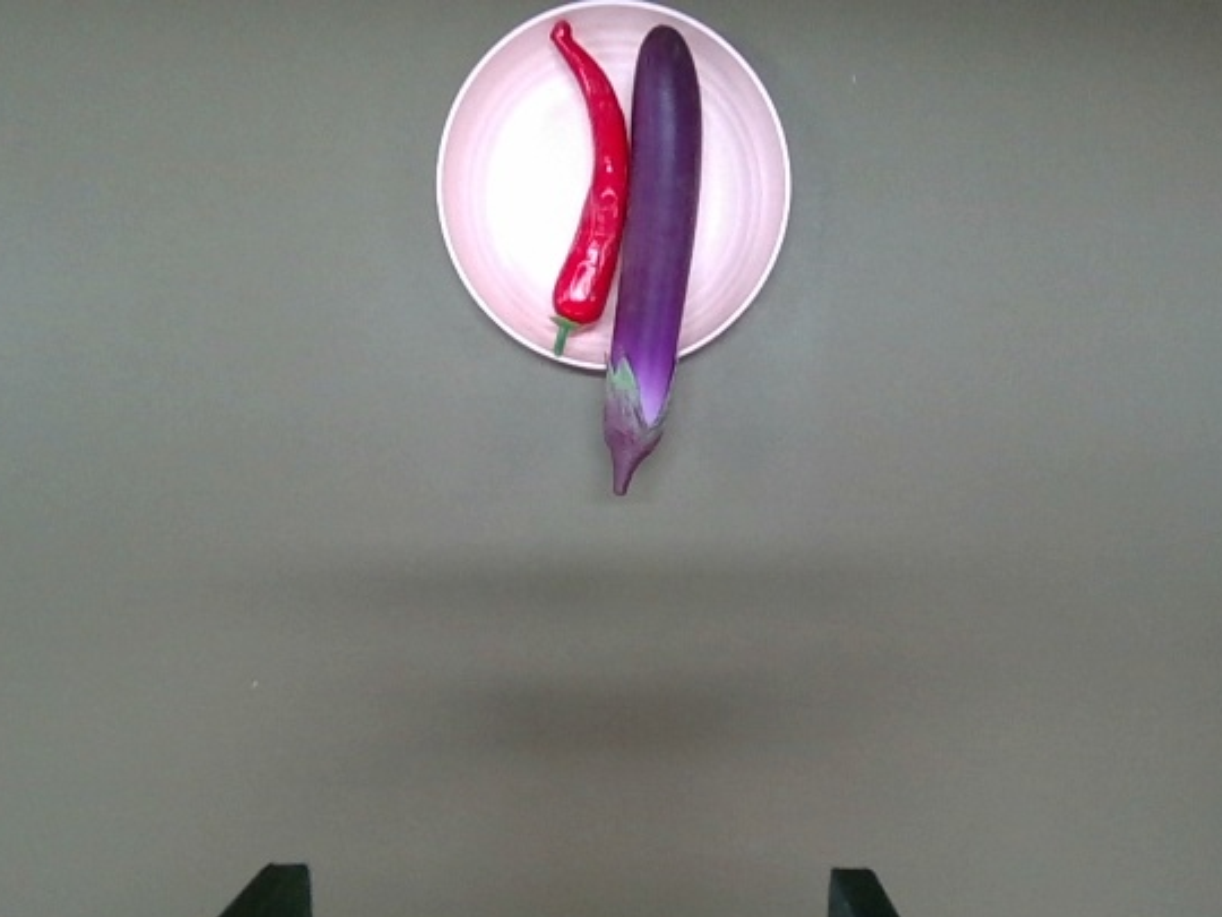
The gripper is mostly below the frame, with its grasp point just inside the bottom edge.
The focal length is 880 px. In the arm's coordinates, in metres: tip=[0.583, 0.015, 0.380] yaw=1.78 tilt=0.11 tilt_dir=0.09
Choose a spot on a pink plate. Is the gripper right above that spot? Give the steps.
Pink plate: pixel (514, 164)
Where the gripper would land: (620, 534)
Offset right in the image ≈ -0.055 m
Offset up in the image ≈ 0.217 m
Image right, in the arm's axes = (cos(yaw), sin(yaw)) = (cos(1.78), sin(1.78)) = (-0.208, 0.978)
Image up, in the arm's axes = (-sin(yaw), cos(yaw)) = (-0.978, -0.208)
Move = offset right × image right + offset up × image up = -0.055 × (-0.208, 0.978) + 0.217 × (-0.978, -0.208) = (-0.201, -0.099) m
Goal = tip + move = (0.583, 0.015) + (-0.201, -0.099) = (0.382, -0.084) m
Distance to move = √((-0.201)² + (-0.099)²) = 0.224 m
Lined up (within 0.02 m)? 0.224 ≥ 0.02, so no
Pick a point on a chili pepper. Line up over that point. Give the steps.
Chili pepper: pixel (584, 281)
Where the gripper would land: (620, 534)
Offset right in the image ≈ -0.015 m
Offset up in the image ≈ 0.147 m
Image right, in the arm's axes = (cos(yaw), sin(yaw)) = (cos(1.78), sin(1.78)) = (-0.208, 0.978)
Image up, in the arm's axes = (-sin(yaw), cos(yaw)) = (-0.978, -0.208)
Move = offset right × image right + offset up × image up = -0.015 × (-0.208, 0.978) + 0.147 × (-0.978, -0.208) = (-0.141, -0.045) m
Goal = tip + move = (0.583, 0.015) + (-0.141, -0.045) = (0.442, -0.030) m
Distance to move = √((-0.141)² + (-0.045)²) = 0.148 m
Lined up to begin with (within 0.02 m)? 0.148 ≥ 0.02, so no
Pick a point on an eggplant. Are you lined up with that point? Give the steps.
Eggplant: pixel (664, 159)
Where the gripper would land: (620, 534)
Offset right in the image ≈ 0.030 m
Offset up in the image ≈ 0.206 m
Image right, in the arm's axes = (cos(yaw), sin(yaw)) = (cos(1.78), sin(1.78)) = (-0.208, 0.978)
Image up, in the arm's axes = (-sin(yaw), cos(yaw)) = (-0.978, -0.208)
Move = offset right × image right + offset up × image up = 0.030 × (-0.208, 0.978) + 0.206 × (-0.978, -0.208) = (-0.208, -0.014) m
Goal = tip + move = (0.583, 0.015) + (-0.208, -0.014) = (0.375, 0.001) m
Distance to move = √((-0.208)² + (-0.014)²) = 0.208 m
Lined up (within 0.02 m)? 0.208 ≥ 0.02, so no
